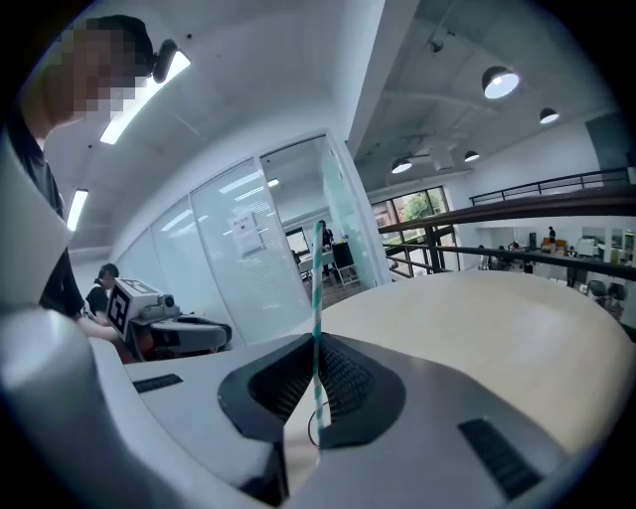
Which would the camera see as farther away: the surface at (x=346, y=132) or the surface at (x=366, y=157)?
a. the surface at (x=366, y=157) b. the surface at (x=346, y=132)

a

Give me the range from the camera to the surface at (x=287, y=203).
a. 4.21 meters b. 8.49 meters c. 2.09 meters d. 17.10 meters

a

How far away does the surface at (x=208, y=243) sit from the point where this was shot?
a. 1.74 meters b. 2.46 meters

a

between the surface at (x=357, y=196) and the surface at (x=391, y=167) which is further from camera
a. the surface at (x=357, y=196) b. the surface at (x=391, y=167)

b

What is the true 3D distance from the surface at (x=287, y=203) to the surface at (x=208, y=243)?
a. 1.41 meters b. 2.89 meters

b

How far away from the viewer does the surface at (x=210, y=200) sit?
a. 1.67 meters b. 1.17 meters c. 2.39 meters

a

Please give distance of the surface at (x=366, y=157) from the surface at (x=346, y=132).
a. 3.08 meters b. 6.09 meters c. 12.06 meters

a

